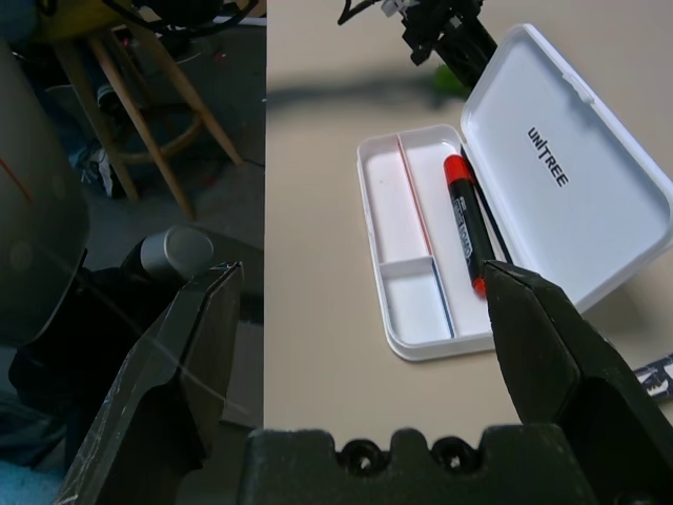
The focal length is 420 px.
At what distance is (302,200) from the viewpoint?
0.339 metres

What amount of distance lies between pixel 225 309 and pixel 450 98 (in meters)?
0.352

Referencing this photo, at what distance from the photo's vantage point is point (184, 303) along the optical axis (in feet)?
0.304

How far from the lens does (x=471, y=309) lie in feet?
0.813

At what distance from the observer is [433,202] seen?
0.307m

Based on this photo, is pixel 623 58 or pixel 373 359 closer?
pixel 373 359

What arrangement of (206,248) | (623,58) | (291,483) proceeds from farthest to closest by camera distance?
(206,248), (623,58), (291,483)

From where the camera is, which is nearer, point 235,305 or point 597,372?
point 597,372

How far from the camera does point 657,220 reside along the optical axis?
0.172m

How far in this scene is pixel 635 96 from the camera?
34.3cm

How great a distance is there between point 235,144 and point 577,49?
5.002 feet

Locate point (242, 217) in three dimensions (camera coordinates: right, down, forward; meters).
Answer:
(-0.313, -0.128, 1.486)

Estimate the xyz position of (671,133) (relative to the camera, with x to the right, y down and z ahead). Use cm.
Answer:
(25.8, -9.1, 31.0)

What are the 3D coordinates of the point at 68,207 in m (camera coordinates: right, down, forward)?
(-0.185, -0.032, 0.291)

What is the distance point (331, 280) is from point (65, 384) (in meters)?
0.279

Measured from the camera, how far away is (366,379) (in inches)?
9.31

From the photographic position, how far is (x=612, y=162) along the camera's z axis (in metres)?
0.202

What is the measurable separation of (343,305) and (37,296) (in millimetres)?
202

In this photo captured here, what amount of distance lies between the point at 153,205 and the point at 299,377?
5.242 feet

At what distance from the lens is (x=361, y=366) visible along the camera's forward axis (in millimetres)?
242

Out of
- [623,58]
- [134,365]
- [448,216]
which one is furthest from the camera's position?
[623,58]

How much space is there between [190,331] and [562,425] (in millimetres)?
76

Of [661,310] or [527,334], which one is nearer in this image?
[527,334]
